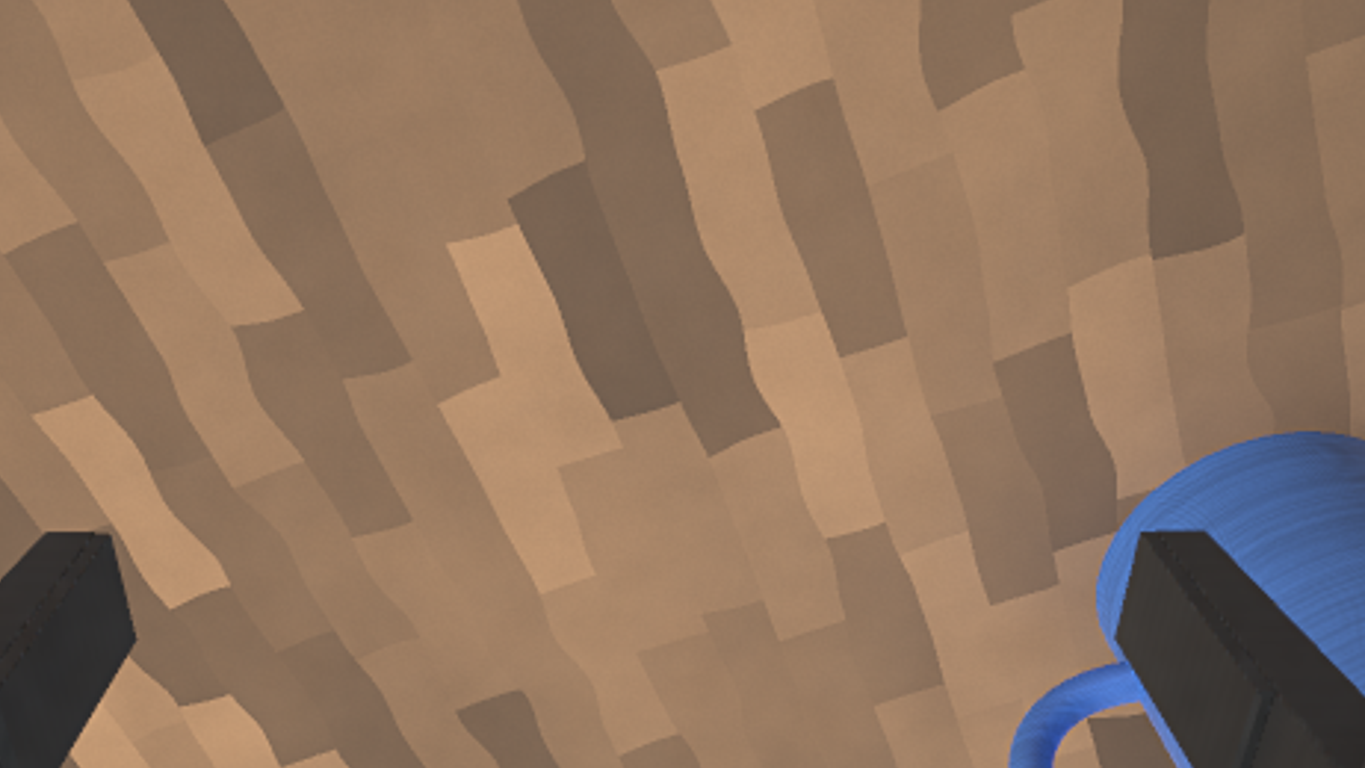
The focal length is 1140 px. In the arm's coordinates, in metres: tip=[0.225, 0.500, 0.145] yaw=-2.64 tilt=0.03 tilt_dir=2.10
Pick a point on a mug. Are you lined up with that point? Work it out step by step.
Mug: at (1363, 607)
Going straight down, the gripper lands at: (624, 177)
Offset right in the image ≈ 0.141 m
Offset up in the image ≈ -0.067 m
Image right, in the arm's axes = (cos(yaw), sin(yaw)) = (cos(-2.64), sin(-2.64)) = (-0.877, -0.481)
Image up, in the arm's axes = (-sin(yaw), cos(yaw)) = (0.481, -0.877)
Move = offset right × image right + offset up × image up = 0.141 × (-0.877, -0.481) + (-0.067) × (0.481, -0.877) = (-0.156, -0.009) m
Goal = tip + move = (0.225, 0.500) + (-0.156, -0.009) = (0.069, 0.491) m
Length of the move = √((-0.156)² + (-0.009)²) = 0.156 m
Lined up (within 0.02 m)? 0.156 ≥ 0.02, so no
